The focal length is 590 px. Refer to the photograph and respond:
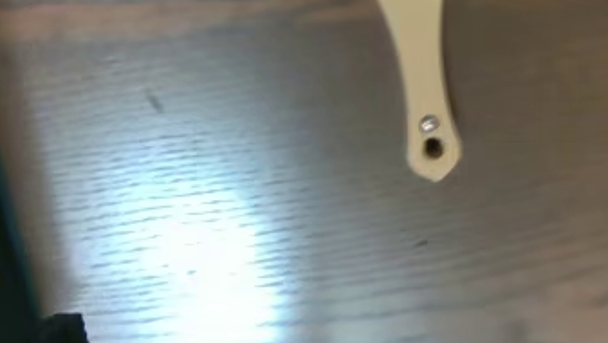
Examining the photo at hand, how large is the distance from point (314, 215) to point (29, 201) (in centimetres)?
13.7

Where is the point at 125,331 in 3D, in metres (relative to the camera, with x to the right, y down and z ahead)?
(-0.094, 0.084, 0.325)

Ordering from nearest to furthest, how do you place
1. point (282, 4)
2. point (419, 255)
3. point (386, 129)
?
point (282, 4) < point (386, 129) < point (419, 255)

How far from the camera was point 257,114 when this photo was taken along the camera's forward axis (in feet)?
0.912

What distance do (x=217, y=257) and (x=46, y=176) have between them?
0.295ft

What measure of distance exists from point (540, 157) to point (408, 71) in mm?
89

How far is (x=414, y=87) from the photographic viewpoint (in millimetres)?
257

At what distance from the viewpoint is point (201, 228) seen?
0.301 m

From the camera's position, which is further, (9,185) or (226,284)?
(226,284)

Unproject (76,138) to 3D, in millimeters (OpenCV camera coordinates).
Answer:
(-104, -16, 282)

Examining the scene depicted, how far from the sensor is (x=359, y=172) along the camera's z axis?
0.289m

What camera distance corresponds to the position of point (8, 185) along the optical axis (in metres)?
0.291

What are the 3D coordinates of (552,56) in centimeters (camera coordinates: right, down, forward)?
(11.9, -5.5, 26.6)

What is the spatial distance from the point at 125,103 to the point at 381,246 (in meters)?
0.144

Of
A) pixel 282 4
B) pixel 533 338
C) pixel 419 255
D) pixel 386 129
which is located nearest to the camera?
pixel 282 4

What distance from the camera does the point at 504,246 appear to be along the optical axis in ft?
1.007

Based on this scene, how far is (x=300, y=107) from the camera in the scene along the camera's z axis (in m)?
0.276

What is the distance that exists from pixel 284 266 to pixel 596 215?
0.168 meters

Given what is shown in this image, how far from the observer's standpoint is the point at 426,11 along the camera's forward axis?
0.243m

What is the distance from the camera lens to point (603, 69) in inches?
10.57

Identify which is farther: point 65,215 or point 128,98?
point 65,215

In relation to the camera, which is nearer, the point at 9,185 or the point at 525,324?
the point at 9,185

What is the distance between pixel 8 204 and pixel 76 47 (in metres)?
0.085
